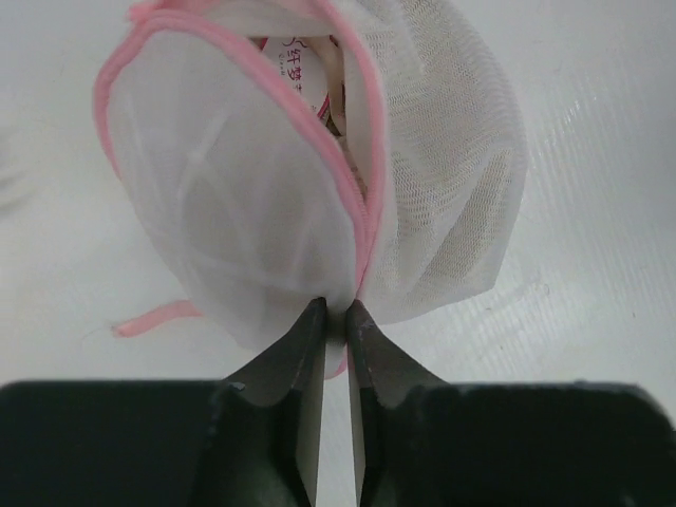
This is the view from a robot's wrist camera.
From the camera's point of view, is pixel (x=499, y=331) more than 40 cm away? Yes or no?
no
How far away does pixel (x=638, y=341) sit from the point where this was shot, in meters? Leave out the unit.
0.224
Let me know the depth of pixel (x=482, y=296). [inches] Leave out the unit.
8.8
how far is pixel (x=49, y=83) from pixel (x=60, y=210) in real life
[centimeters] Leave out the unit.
6.8
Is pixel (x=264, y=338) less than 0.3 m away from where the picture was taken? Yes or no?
yes
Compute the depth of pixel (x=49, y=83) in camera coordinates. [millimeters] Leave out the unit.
223
